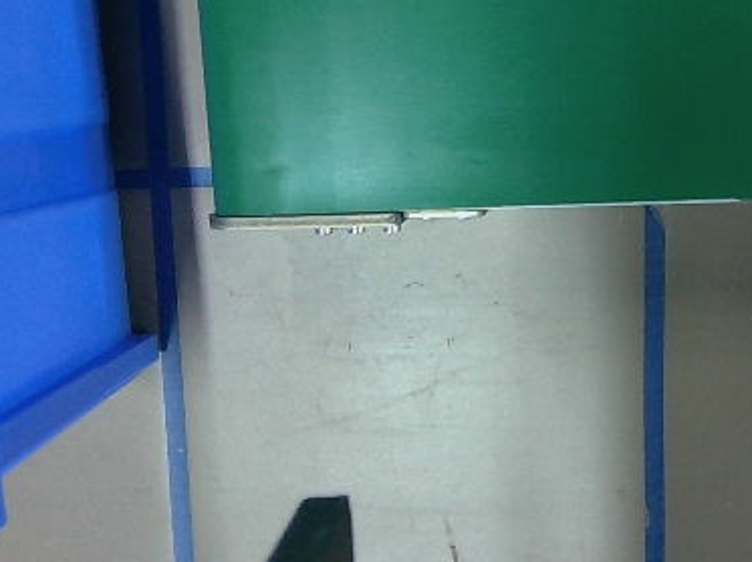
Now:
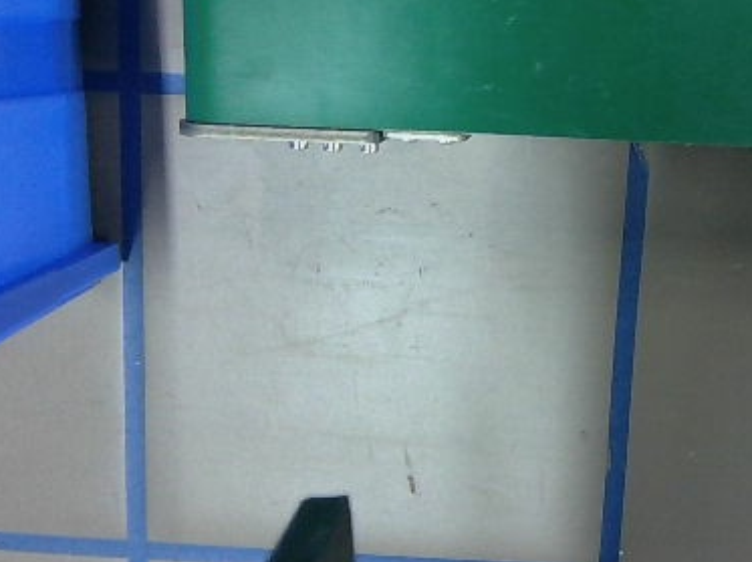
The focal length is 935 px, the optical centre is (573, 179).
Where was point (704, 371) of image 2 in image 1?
[735, 422]
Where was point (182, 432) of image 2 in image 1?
[227, 514]
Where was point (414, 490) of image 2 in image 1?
[456, 558]
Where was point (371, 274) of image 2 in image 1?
[402, 348]
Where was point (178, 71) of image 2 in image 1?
[205, 165]
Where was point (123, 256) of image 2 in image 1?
[161, 347]
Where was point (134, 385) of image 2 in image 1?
[178, 472]
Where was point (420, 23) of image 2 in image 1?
[432, 106]
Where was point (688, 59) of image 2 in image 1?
[693, 122]
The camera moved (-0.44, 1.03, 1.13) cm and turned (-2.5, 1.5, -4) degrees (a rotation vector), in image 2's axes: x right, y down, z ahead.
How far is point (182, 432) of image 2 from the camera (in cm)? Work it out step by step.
In image 1: (227, 514)
Lens distortion: small
With the camera's turn undone = (227, 514) rotated by (2.5, -1.5, 4) degrees = (183, 446)
Parallax in y = 446 - 432 = 14 px
Pixels from centre = 446 - 179 = 267 px
Depth = (focal length * move down - pixels from centre * move ahead) / parallax = (935 * 1.03 - 267 * 1.13) / 14 = (963.05 - 301.71) / 14 = 661.34 / 14 = 47.2 cm
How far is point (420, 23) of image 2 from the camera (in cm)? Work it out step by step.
In image 1: (432, 106)
Lens distortion: small
With the camera's turn undone = (432, 106) rotated by (2.5, -1.5, 4) degrees = (413, 54)
Parallax in y = 54 - 23 = 31 px
Pixels from centre = 54 - 179 = -125 px
Depth = (focal length * move down - pixels from centre * move ahead) / parallax = (935 * 1.03 - (-125) * 1.13) / 31 = (963.05 - (-141.25)) / 31 = 1104.3 / 31 = 35.6 cm
